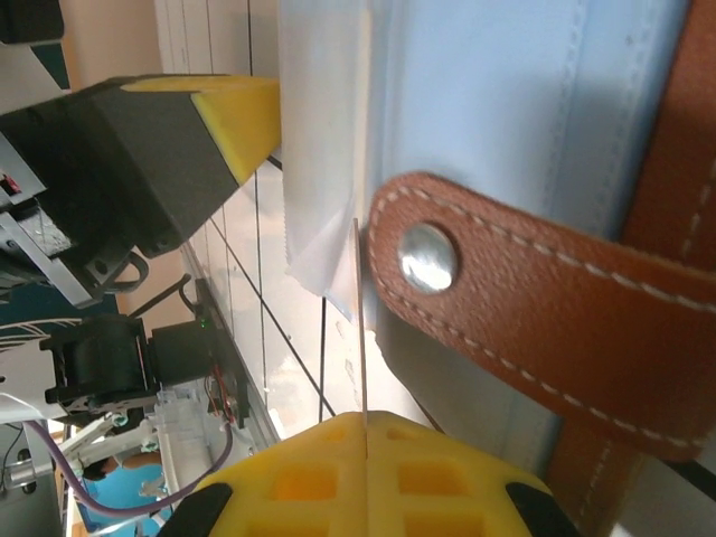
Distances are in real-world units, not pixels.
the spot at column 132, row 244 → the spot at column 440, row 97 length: 14cm
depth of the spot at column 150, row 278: 73cm
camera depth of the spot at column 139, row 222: 18cm
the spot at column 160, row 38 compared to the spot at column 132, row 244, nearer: The spot at column 132, row 244
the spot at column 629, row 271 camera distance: 6cm
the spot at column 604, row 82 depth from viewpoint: 6cm
